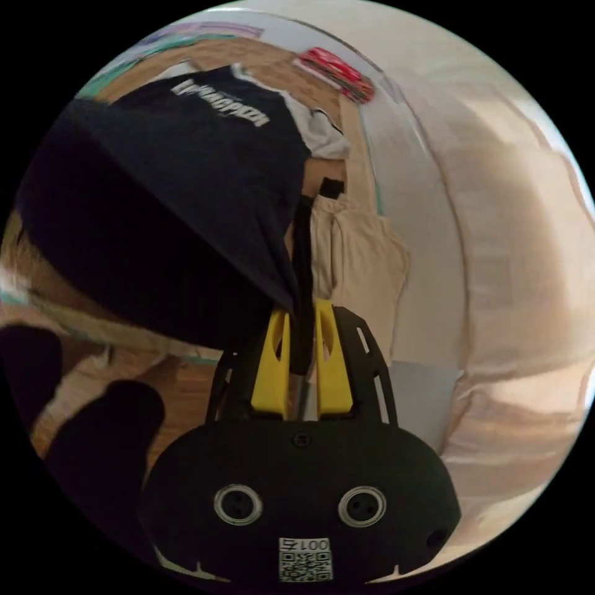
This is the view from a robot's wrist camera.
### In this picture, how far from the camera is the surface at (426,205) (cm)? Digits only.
42.8

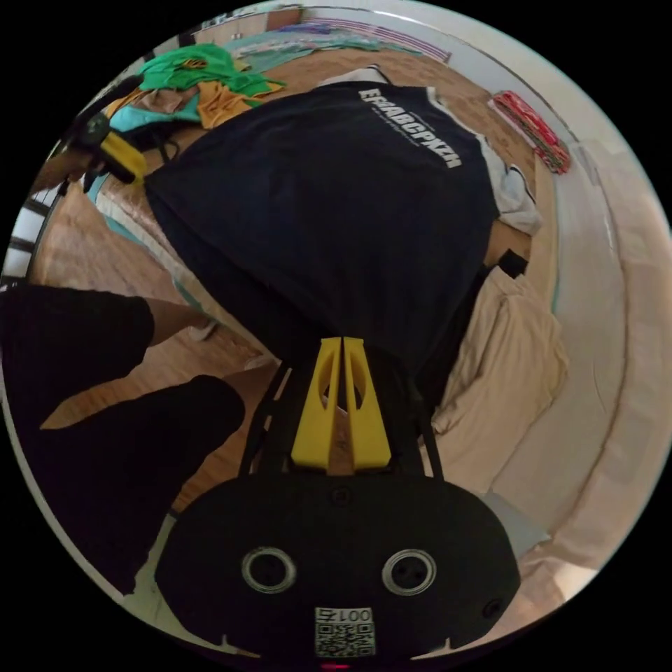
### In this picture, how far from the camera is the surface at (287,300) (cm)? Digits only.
25.6

